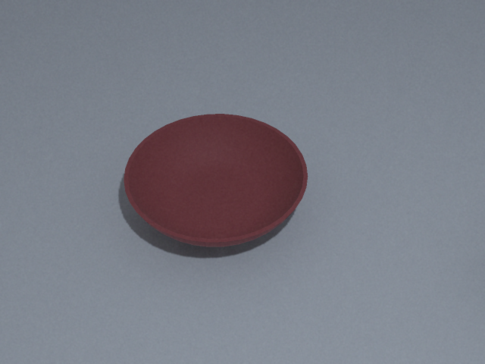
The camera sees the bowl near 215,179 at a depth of 0.562 metres.
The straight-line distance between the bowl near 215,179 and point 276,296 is 0.112 metres.
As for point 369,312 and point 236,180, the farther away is point 236,180.
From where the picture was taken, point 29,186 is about 0.563 metres away.
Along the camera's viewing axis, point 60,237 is 0.527 metres out.
